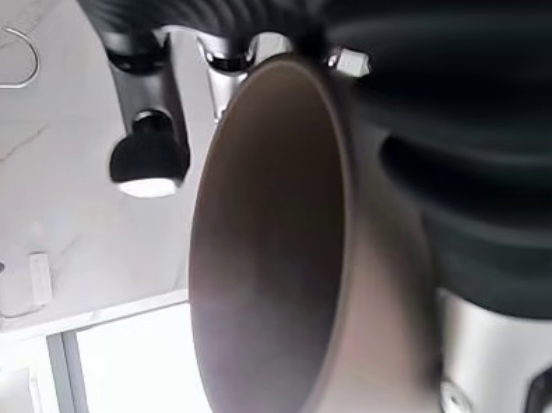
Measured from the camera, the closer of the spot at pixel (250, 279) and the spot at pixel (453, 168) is the spot at pixel (453, 168).
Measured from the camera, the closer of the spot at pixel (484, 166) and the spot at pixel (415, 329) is the spot at pixel (484, 166).
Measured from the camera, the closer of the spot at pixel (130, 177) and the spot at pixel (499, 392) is the spot at pixel (499, 392).
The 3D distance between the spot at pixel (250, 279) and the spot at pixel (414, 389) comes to 8.3 cm.
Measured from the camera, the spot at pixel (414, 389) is 8.3 cm away.
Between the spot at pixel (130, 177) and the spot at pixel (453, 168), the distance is 10.6 cm.
